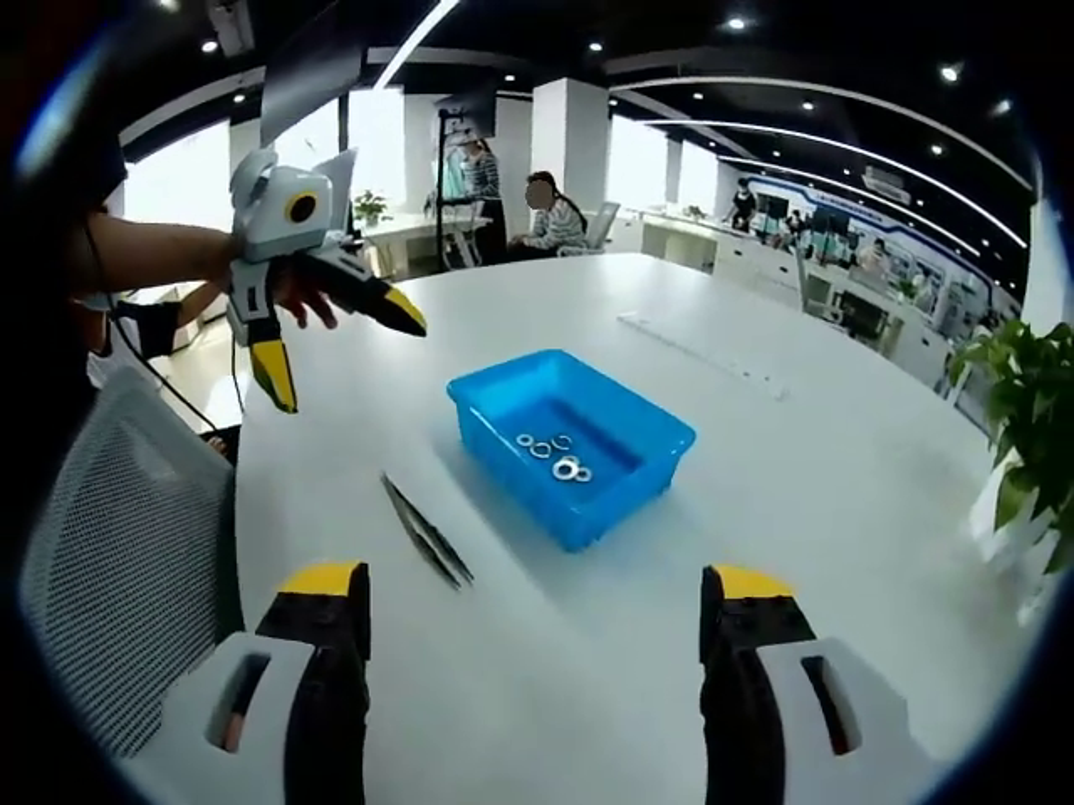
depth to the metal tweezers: 218 millimetres.
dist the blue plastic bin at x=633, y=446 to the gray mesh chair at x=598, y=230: 2378 millimetres.
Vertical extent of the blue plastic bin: 55 millimetres.
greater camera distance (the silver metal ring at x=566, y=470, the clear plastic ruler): The clear plastic ruler.
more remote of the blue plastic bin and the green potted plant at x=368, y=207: The green potted plant.
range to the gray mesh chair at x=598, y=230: 2253 millimetres.
